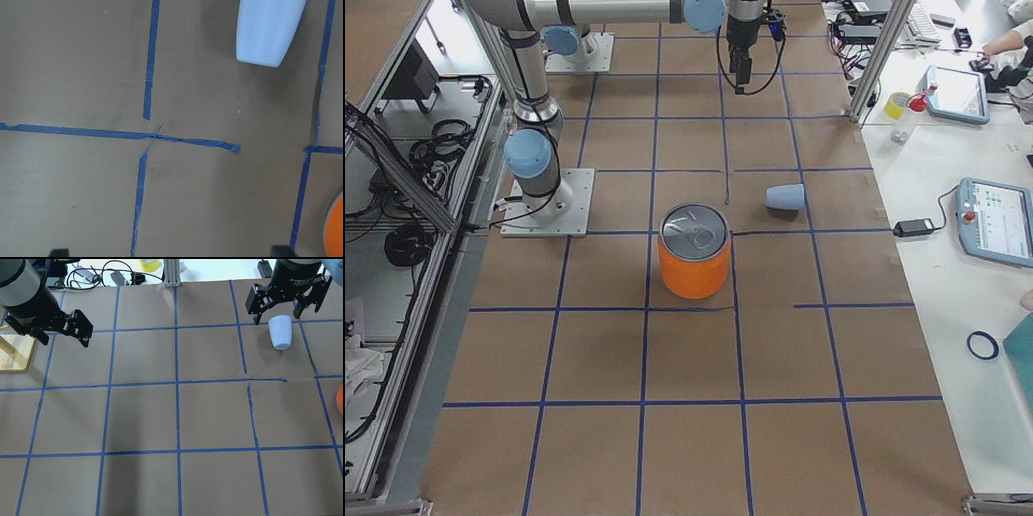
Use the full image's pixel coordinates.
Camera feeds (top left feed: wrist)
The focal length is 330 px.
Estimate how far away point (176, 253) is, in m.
0.49
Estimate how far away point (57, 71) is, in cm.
43.8
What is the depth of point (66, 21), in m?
0.43
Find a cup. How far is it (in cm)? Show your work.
Position in the image: (271, 13)
Opposite edges: (238, 9), (300, 20)
Apparent size = sqrt((300 - 238)**2 + (20 - 9)**2) = 63 px
Actual size ~ 7.2 cm
Distance = focal length * actual size / apparent size = 330 * 7.2 / 63 = 37.7 cm
